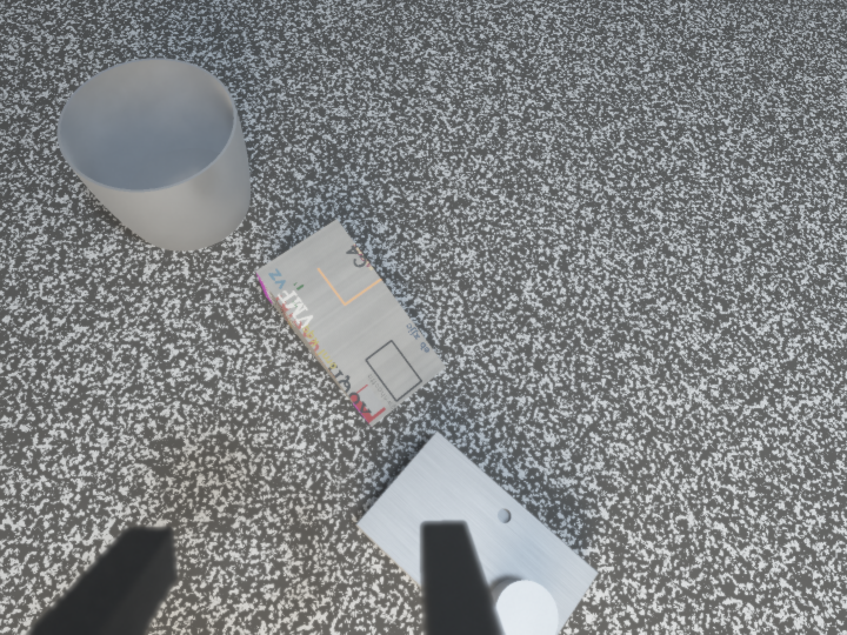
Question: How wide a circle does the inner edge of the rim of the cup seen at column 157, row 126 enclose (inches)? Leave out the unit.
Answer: 3.7

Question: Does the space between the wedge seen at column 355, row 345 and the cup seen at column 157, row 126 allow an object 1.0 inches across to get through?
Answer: yes

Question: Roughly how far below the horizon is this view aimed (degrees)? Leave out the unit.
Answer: 66

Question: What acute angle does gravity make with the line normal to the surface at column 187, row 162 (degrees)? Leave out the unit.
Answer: 0

